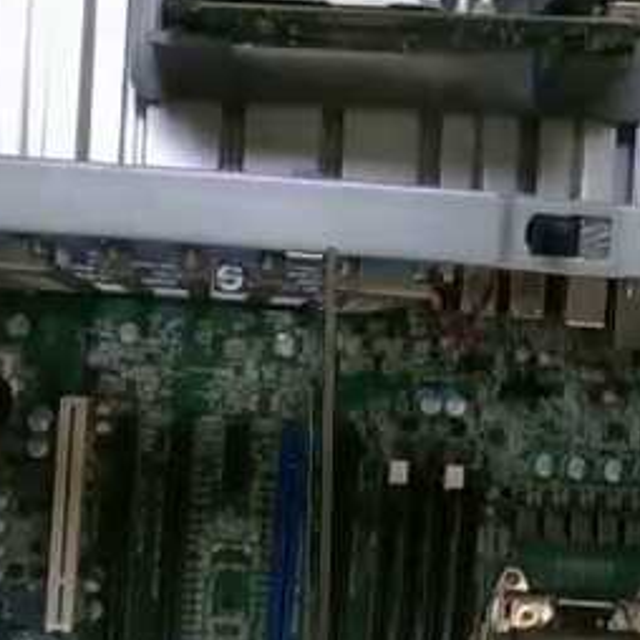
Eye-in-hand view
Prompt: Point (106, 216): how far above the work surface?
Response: Roughly 0.169 m

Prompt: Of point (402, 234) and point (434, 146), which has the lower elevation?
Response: Point (434, 146)

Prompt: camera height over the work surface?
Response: Roughly 0.393 m

